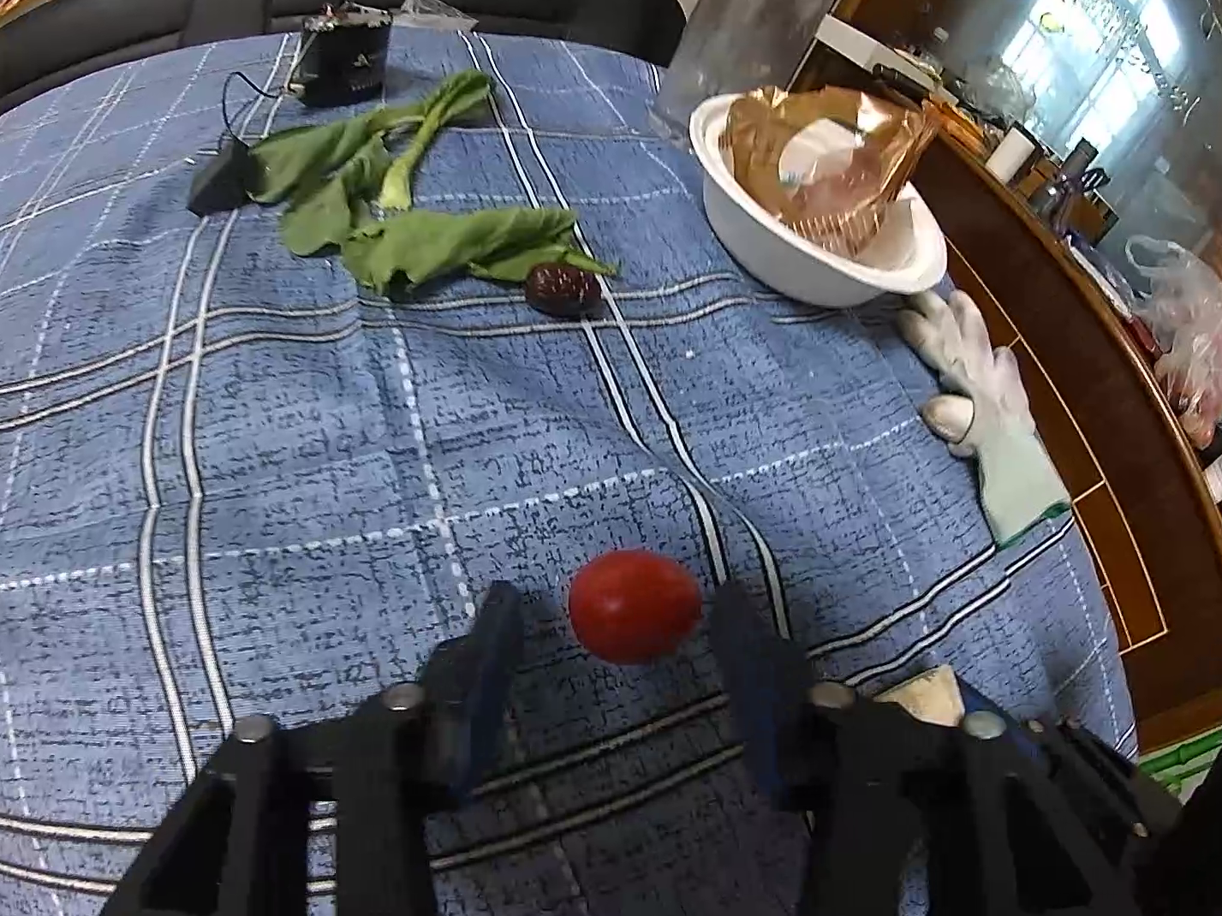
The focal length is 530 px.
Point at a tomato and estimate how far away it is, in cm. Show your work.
Pixel: (631, 600)
Opposite edges: (629, 549), (640, 663)
Apparent span = sqrt((640 - 629)^2 + (663 - 549)^2) = 115 px
True span: about 2.7 cm
Distance from the camera = focal length * true span / apparent span = 530 * 2.7 / 115 = 12.4 cm
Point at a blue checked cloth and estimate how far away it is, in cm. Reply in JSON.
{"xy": [227, 484], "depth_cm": 11.5}
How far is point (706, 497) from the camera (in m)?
0.155
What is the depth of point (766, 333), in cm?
21.3
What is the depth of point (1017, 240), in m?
0.455
